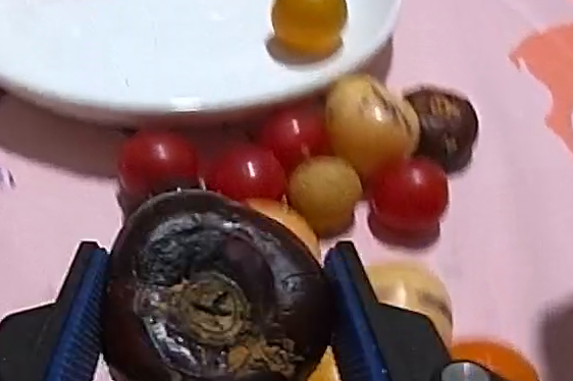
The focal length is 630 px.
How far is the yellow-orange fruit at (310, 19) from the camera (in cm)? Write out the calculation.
Physical size ≈ 3.7 cm
Opposite edges: (270, 19), (347, 19)
Apparent size = 347 − 270 = 77 px
Distance = focal length × physical size / apparent size = 630 × 3.7 / 77 = 30.3 cm
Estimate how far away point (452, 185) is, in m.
0.261
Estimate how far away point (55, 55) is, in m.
0.303
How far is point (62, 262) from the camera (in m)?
0.223
